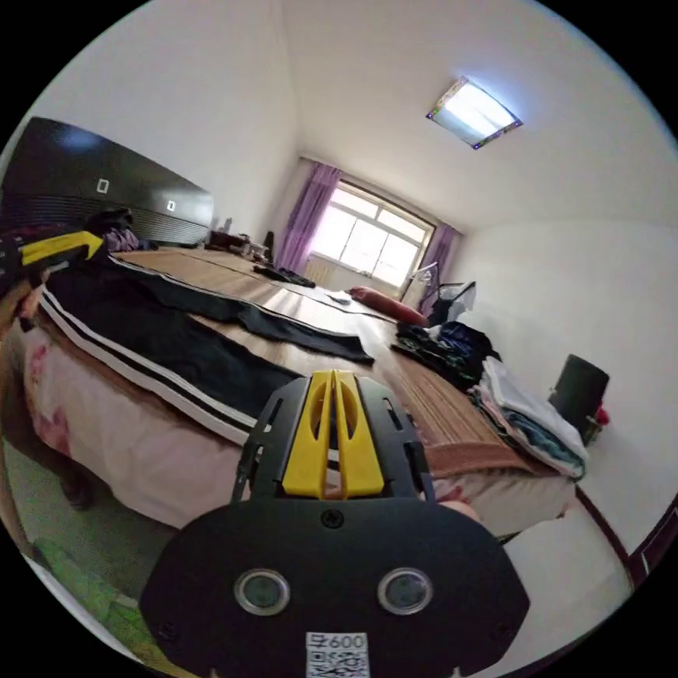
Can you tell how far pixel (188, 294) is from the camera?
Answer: Approximately 62.3 cm
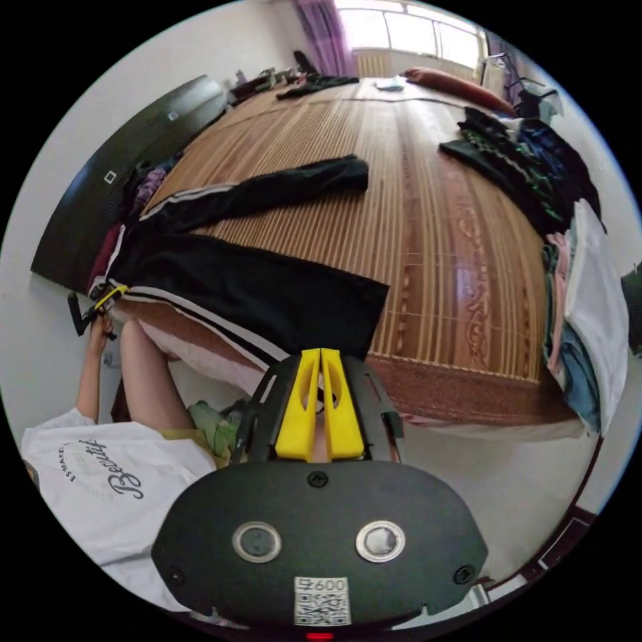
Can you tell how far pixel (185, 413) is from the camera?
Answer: Approximately 55.6 cm
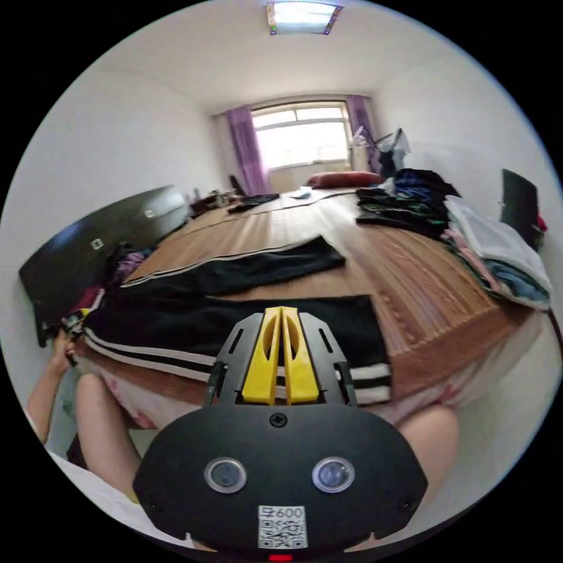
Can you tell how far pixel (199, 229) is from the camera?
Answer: Approximately 122.6 cm
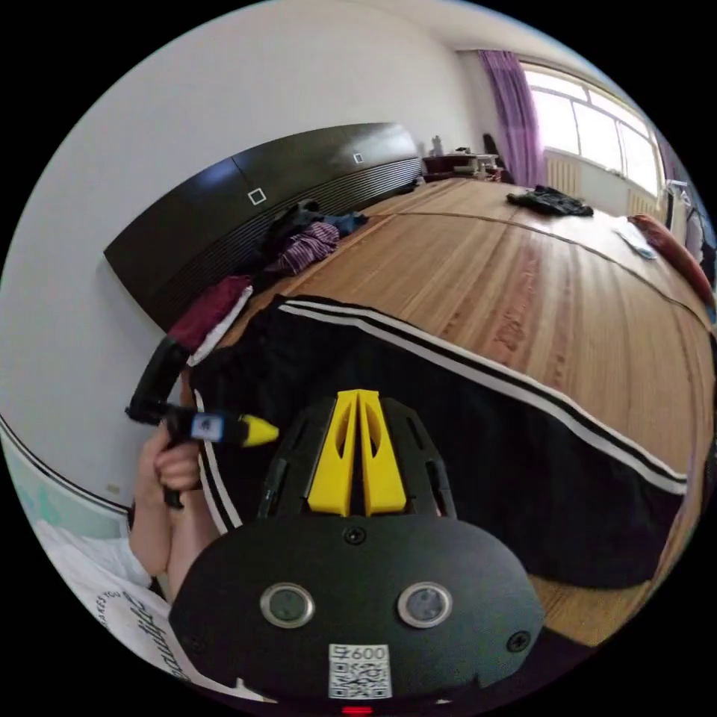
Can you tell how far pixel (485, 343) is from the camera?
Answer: Approximately 32.5 cm
